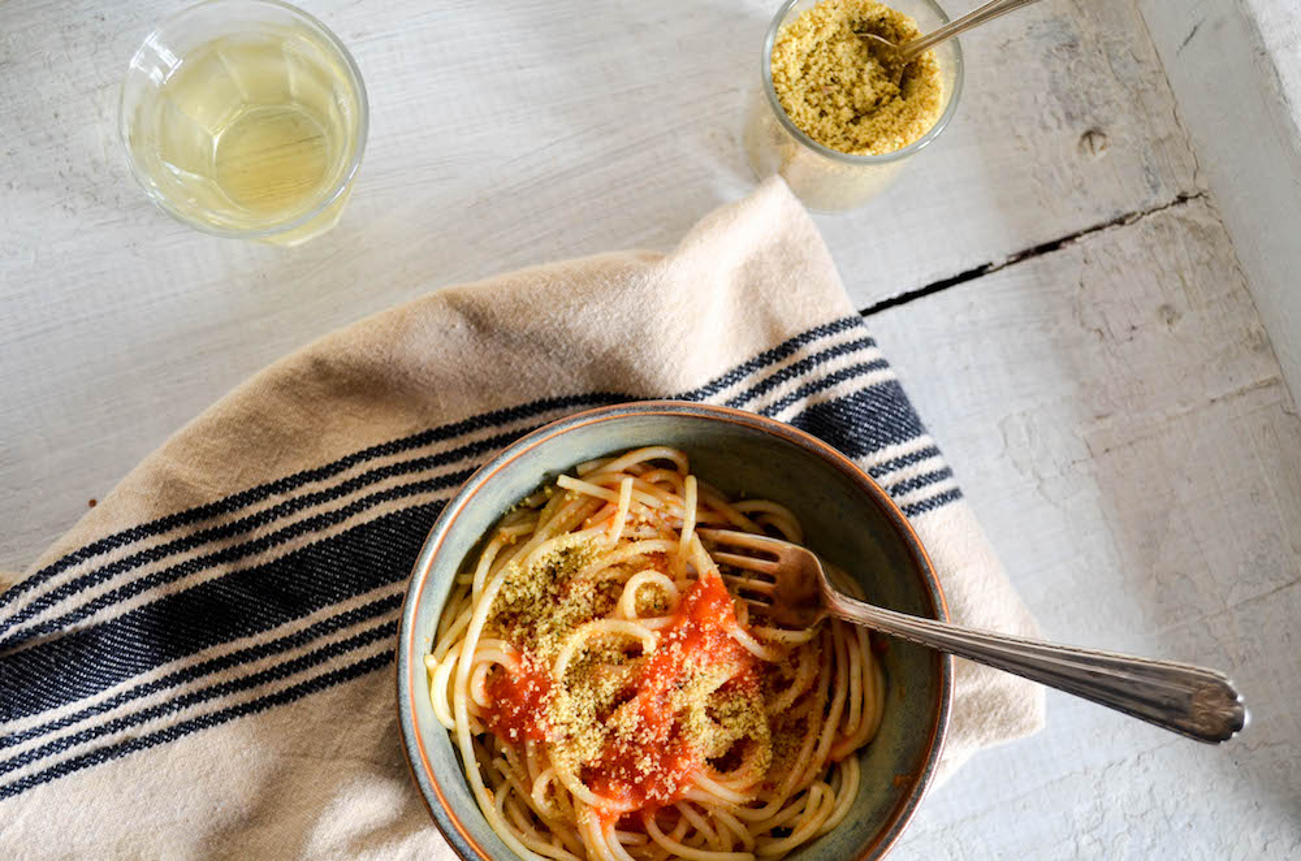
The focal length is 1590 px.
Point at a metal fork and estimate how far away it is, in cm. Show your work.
Position in the image: (1027, 658)
Edges: (710, 553), (1245, 721)
Apparent span = √((1245 − 710)² + (721 − 553)²) = 561 px
Real span ≈ 17.5 cm
Distance = focal length × real span / apparent span = 1590 × 17.5 / 561 = 49.6 cm
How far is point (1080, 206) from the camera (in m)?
0.673
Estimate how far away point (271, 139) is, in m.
0.652
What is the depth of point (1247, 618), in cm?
65.8
